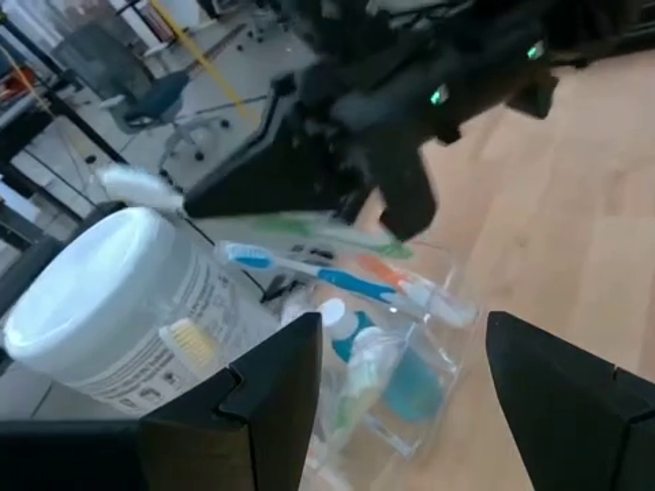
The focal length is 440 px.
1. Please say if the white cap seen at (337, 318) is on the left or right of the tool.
left
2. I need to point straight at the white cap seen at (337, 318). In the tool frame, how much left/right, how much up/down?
2.6 cm left, 8.7 cm down
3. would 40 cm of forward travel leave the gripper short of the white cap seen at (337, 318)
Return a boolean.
False
